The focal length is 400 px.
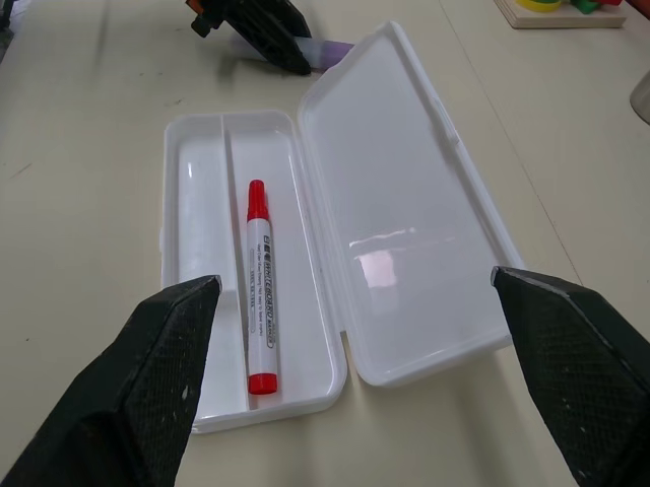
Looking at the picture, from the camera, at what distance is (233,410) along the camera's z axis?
0.199m

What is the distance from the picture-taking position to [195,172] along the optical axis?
0.269 m

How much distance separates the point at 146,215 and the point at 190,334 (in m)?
0.192

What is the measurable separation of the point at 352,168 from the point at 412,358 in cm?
11.8

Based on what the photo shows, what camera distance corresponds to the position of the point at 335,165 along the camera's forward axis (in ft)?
0.842

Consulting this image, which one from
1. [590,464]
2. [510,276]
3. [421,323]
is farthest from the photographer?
[421,323]

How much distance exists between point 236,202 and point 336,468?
166mm

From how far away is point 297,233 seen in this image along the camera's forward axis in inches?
10.05

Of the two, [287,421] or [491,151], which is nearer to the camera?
[287,421]

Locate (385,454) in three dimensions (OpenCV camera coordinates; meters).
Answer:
(0.034, 0.106, 0.198)

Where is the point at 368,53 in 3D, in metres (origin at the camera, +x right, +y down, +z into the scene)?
(0.031, -0.116, 0.240)

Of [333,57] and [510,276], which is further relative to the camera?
[333,57]

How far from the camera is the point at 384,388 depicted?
0.700 ft

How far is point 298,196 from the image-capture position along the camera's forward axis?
0.889 feet

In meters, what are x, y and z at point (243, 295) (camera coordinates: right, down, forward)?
(-0.043, 0.030, 0.230)

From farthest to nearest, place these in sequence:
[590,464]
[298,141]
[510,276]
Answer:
[298,141], [510,276], [590,464]

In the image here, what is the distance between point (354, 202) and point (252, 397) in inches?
4.83

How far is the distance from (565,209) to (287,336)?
0.231m

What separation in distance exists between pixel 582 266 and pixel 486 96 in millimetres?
171

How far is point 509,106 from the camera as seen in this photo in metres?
0.350

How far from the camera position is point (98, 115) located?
288 millimetres

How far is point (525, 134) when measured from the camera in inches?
13.15

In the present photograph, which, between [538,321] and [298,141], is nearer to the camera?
[538,321]
